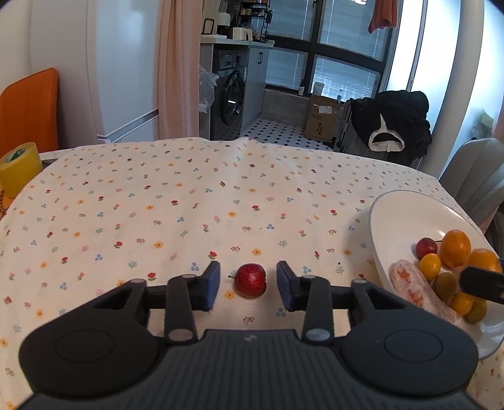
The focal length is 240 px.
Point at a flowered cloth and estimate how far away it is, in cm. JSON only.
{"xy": [189, 196], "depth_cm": 23.9}
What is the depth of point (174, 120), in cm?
99.7
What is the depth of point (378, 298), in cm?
8.0
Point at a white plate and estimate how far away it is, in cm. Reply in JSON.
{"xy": [397, 214], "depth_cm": 21.2}
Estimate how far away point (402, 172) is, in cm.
36.3
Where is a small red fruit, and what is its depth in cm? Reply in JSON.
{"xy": [250, 281], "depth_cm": 15.2}
